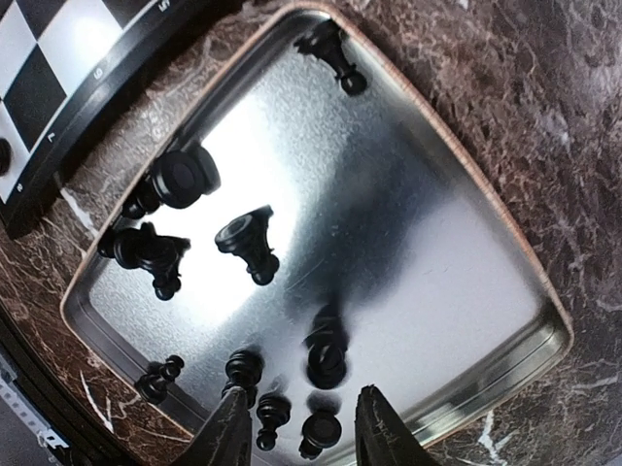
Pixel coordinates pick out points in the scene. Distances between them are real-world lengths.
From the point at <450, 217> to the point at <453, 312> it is 4cm.
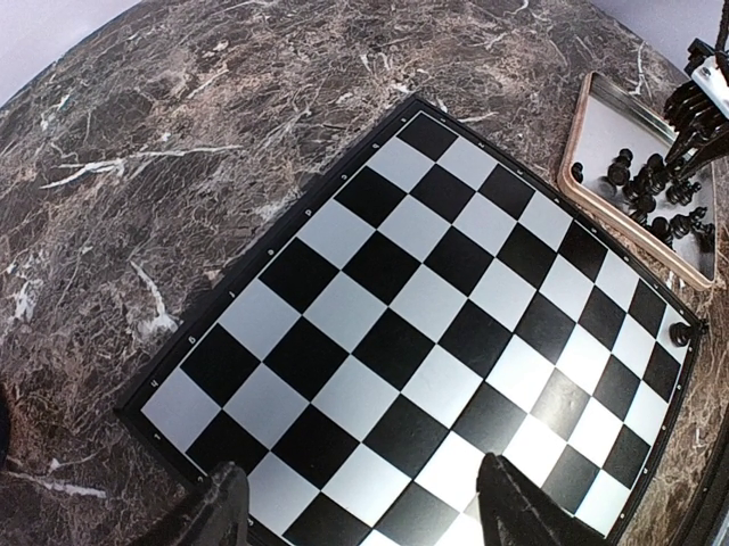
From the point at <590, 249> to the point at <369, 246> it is 15cm.
